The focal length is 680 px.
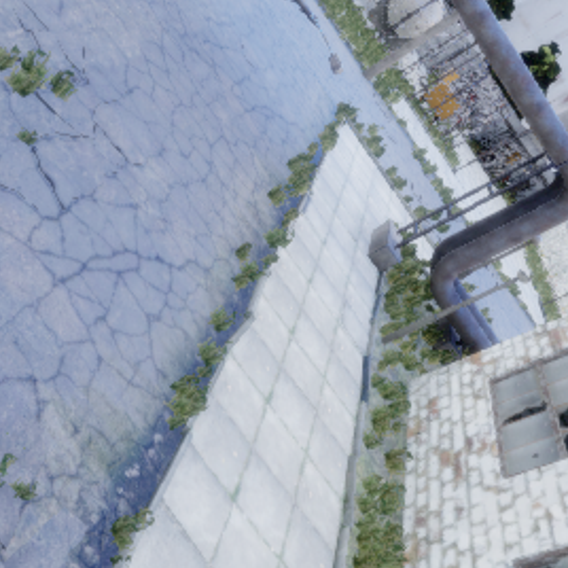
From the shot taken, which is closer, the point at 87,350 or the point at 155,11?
the point at 87,350

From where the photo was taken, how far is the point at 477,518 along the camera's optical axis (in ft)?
37.4

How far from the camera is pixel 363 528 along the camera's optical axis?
35.6 feet

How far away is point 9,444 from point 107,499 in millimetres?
1248

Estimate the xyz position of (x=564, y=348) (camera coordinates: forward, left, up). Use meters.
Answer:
(13.74, -5.23, -1.15)

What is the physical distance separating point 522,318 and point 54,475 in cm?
2994

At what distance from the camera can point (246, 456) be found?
9.20 meters

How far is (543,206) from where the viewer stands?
16791 mm

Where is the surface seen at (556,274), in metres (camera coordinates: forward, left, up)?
(48.34, -18.05, 0.90)

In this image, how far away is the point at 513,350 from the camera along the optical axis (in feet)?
48.0

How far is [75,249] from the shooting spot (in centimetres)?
805

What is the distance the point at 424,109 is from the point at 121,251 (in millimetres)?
33594

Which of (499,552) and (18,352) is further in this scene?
(499,552)

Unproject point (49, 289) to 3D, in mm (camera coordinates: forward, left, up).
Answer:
(7373, 2643, -46)

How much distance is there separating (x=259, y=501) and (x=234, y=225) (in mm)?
4952

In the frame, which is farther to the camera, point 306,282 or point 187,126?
point 306,282

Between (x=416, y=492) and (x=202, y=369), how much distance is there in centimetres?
560

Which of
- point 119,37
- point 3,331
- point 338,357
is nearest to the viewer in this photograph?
point 3,331

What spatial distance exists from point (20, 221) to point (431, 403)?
998 centimetres

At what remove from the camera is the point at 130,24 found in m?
12.3

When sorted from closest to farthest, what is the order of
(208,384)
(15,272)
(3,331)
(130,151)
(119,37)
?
(3,331) → (15,272) → (208,384) → (130,151) → (119,37)

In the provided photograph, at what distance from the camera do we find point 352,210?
18.7 m

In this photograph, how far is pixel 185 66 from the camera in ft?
44.7
